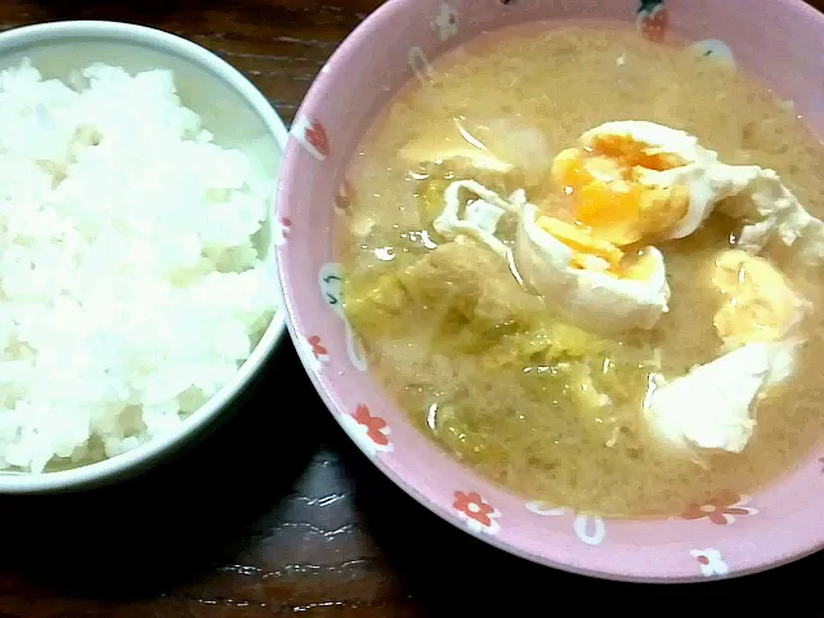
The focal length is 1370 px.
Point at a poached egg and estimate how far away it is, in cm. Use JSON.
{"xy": [590, 274], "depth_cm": 33.7}
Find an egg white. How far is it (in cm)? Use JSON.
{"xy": [716, 399], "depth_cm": 33.0}
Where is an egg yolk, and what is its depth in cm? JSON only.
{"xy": [621, 189], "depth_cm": 35.0}
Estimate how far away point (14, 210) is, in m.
0.391
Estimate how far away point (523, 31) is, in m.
0.397
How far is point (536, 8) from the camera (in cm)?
39.5
